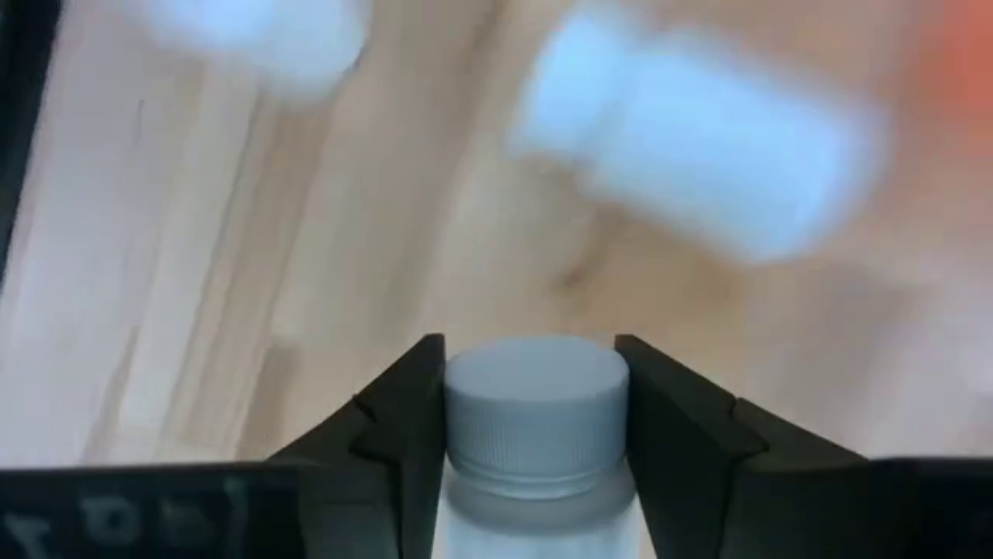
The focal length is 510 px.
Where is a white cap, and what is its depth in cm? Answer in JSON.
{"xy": [536, 388], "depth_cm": 9.1}
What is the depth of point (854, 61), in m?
0.137
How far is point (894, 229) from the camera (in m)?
0.140
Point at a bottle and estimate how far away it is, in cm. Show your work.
Pixel: (539, 483)
Edge pixels: (449, 447), (624, 447)
Size in the image = 624 - 449 = 175 px
Actual size ~ 3.2 cm
Distance = focal length * actual size / size in the image = 510 * 3.2 / 175 = 9.3 cm
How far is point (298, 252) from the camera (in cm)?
16.1
